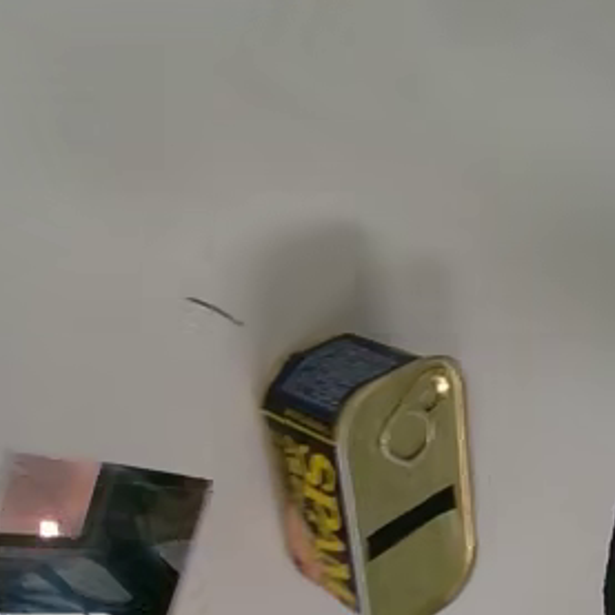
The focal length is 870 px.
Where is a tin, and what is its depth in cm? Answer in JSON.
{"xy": [367, 422], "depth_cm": 26.9}
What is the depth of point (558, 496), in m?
0.43
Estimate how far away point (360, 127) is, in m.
0.29
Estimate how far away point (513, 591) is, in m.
0.43
